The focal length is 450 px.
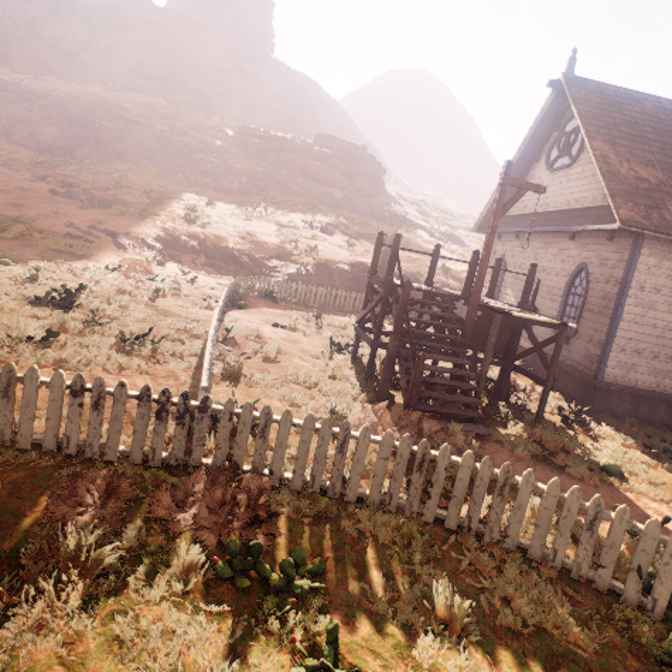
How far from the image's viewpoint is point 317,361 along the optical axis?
11.9 meters

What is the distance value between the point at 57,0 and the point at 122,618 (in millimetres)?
72967

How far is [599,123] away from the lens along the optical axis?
13.2 m

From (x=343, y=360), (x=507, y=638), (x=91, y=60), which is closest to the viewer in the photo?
(x=507, y=638)

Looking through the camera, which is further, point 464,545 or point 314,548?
point 464,545

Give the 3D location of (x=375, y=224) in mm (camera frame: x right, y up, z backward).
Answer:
(3504, 9992, -39172)

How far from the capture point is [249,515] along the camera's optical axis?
15.7 ft

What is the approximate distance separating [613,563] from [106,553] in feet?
16.9

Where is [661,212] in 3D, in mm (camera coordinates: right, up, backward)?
(8217, 3142, -11069)

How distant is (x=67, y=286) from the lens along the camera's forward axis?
45.3ft

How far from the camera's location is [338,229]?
32904mm

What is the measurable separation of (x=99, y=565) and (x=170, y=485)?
136 centimetres

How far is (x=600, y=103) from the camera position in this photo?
1394cm

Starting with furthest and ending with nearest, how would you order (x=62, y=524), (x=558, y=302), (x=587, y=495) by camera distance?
(x=558, y=302)
(x=587, y=495)
(x=62, y=524)

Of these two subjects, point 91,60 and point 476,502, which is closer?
point 476,502

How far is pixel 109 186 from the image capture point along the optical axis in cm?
3005

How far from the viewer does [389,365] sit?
9.68m

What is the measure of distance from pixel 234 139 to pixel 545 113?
3788cm

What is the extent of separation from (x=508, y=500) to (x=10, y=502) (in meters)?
6.14

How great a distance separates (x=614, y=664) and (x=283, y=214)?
103 feet

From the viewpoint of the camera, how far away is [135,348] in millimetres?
9633

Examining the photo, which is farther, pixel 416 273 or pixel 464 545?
pixel 416 273

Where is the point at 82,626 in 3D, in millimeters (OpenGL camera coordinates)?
(-1912, -2170, -3645)
